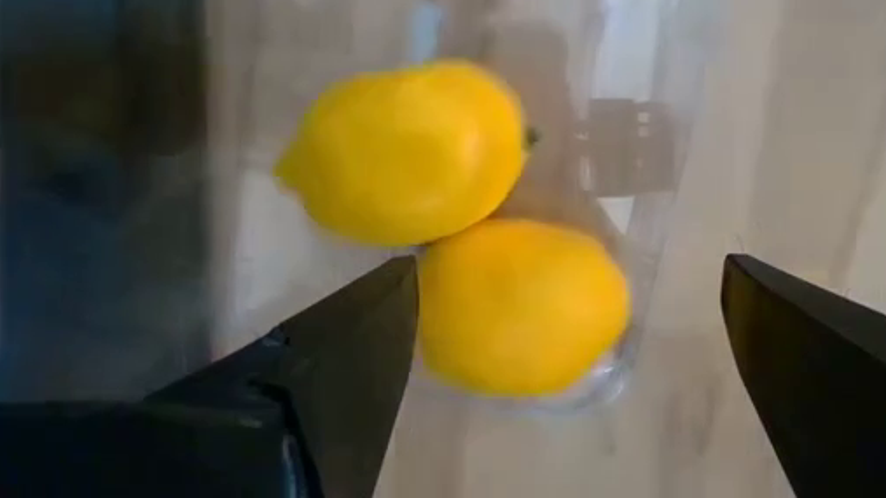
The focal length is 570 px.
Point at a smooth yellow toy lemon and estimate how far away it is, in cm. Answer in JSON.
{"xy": [402, 163], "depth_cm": 14.4}
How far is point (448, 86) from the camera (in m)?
0.149
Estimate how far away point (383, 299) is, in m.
0.085
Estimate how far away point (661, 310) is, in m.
0.207
